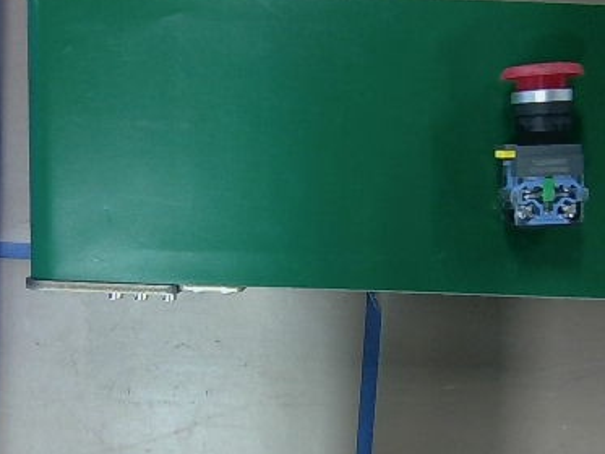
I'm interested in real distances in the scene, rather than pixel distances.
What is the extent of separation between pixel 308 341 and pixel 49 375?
16.4 centimetres

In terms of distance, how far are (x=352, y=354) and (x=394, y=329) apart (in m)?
0.03

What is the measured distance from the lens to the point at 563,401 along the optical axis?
0.46m

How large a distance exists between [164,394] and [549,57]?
0.30 metres

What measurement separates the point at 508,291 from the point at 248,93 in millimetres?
169

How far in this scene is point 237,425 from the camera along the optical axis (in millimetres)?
468

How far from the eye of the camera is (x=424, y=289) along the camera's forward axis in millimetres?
392

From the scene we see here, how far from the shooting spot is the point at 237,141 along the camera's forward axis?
1.290 feet

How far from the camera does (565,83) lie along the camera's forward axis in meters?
0.38

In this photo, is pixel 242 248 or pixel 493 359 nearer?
pixel 242 248

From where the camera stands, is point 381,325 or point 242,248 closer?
point 242,248

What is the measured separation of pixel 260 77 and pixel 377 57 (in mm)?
60

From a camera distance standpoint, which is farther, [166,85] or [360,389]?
[360,389]

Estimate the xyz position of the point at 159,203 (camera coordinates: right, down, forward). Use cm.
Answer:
(-7.4, -1.2, 39.5)

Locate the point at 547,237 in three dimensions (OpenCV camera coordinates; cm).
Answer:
(12.8, 0.5, 39.1)

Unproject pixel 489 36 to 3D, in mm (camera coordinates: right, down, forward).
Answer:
(95, -96, 388)

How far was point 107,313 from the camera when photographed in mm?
467

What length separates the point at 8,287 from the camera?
18.44 inches

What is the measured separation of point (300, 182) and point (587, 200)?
15.0 cm

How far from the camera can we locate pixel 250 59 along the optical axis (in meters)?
0.39

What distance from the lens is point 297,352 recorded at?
0.47 m
